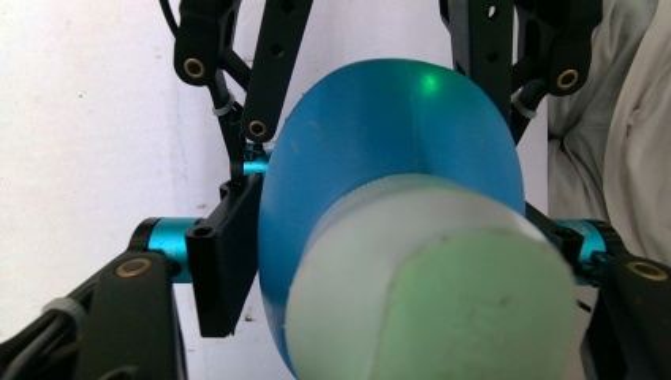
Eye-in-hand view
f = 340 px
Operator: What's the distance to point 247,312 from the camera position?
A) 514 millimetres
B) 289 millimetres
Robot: B
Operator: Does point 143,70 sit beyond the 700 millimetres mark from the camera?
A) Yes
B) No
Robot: B
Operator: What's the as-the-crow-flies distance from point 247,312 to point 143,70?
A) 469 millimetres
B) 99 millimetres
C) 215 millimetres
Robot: C
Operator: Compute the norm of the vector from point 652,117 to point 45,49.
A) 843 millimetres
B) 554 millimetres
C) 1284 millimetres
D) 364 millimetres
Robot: B
